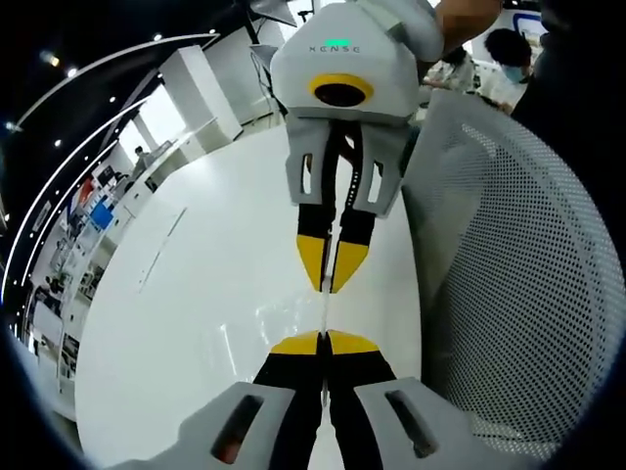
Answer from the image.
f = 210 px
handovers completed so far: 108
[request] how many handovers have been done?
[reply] 108 handovers have been completed so far.
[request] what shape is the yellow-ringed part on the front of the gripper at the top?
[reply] it looks like an oval from this angle.
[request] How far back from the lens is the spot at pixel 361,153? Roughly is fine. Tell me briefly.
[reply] Roughly 13 cm.
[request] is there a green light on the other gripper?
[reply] yes, there is
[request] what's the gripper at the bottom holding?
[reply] a thin, whitish strip
